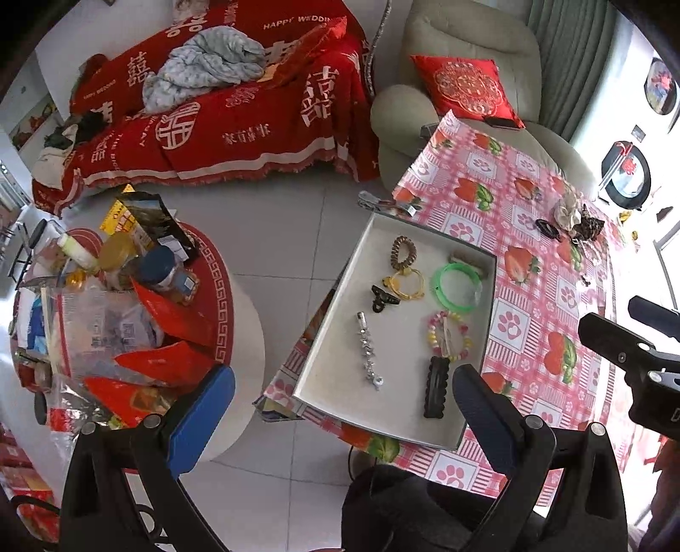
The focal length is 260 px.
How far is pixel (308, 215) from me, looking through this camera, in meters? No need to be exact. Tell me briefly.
Measured from the camera, pixel (308, 215) is 1.11 m away.
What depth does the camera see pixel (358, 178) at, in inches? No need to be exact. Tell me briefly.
The distance between the lens and pixel (358, 178) is 43 in.
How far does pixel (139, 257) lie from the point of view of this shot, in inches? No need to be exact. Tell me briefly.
In this image, the depth of pixel (139, 257) is roughly 19 in.
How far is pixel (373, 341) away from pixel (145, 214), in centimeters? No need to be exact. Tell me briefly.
Pixel (373, 341) and pixel (145, 214) sit about 56 cm from each other.
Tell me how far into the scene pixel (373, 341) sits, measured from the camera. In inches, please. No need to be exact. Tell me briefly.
In camera coordinates, pixel (373, 341) has a depth of 13 in.
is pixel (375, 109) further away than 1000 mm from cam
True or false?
False.
